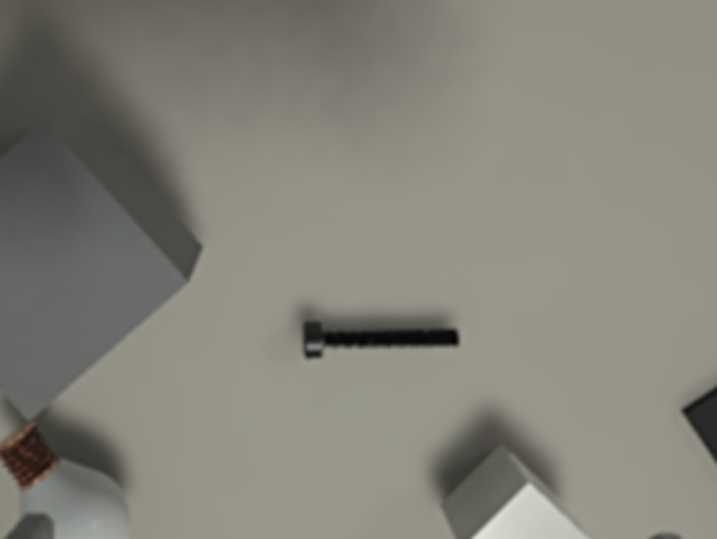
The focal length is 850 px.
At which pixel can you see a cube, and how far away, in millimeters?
(48, 260), 169 millimeters

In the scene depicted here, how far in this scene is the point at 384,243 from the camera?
22.2cm

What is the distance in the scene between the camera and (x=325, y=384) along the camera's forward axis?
0.746 ft

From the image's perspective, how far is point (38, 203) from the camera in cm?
16.7

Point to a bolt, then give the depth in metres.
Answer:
(372, 339), 0.220 metres

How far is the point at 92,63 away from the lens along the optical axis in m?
0.205

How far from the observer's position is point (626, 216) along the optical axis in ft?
0.748

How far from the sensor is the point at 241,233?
8.56 inches

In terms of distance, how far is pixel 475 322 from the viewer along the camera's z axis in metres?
0.229

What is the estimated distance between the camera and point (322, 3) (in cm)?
20.8

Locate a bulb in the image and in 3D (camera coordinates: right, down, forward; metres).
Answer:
(72, 505), at (-0.068, 0.056, 0.202)
